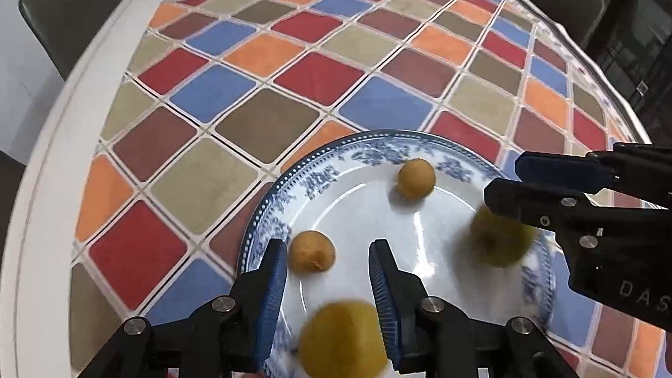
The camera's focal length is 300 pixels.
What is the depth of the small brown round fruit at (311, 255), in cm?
17.9
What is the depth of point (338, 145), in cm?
22.7
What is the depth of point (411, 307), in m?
0.08
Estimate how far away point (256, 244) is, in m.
0.18
